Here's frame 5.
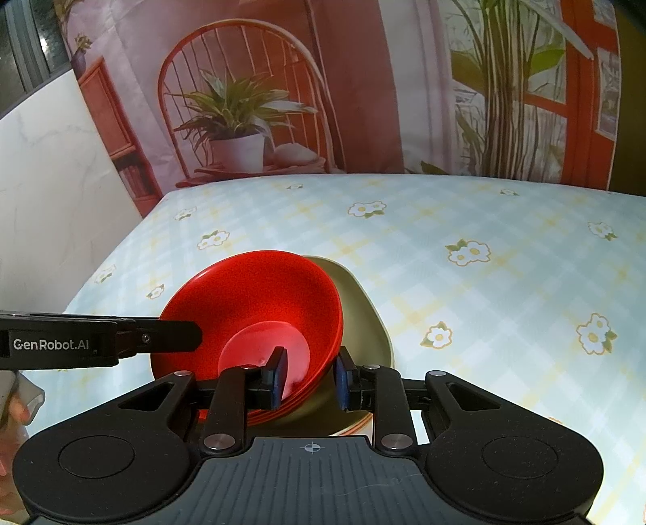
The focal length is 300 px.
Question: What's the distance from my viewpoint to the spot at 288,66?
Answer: Its depth is about 42.3 cm.

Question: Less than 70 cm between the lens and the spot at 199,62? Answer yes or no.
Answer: yes

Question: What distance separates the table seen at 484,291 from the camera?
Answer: It's about 23.4 cm away.

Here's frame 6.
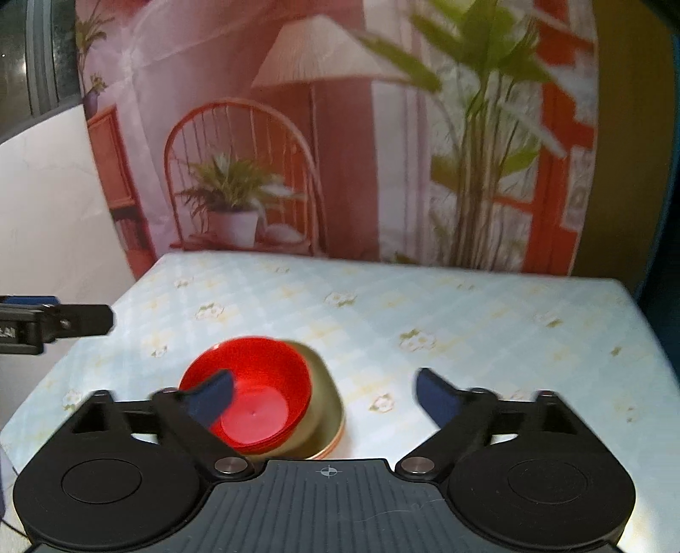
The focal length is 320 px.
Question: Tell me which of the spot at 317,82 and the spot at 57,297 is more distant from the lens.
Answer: The spot at 57,297 is deeper.

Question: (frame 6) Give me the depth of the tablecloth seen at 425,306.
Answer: Roughly 44.4 cm from the viewpoint.

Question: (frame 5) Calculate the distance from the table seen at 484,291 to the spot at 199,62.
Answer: 62.6 cm or so.

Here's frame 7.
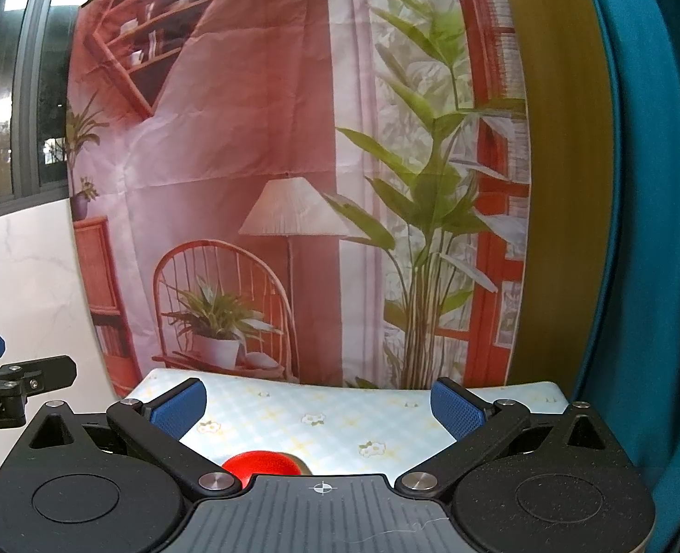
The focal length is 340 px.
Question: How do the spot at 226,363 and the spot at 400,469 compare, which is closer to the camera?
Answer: The spot at 400,469 is nearer the lens.

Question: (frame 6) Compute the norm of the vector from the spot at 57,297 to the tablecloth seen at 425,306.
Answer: roughly 120.7 cm

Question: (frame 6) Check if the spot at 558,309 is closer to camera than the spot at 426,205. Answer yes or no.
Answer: yes

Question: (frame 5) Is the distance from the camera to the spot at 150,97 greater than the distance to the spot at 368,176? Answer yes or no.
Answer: yes

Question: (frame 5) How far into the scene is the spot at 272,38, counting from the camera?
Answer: The depth is 38.8 cm.

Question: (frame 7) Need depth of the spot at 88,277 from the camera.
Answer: Close to 90.1 cm.

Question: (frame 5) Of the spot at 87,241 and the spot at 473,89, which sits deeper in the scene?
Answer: Probably the spot at 87,241.

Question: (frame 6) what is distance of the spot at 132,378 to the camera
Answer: About 37.0 cm from the camera.

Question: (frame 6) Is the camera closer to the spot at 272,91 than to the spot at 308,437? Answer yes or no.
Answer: no

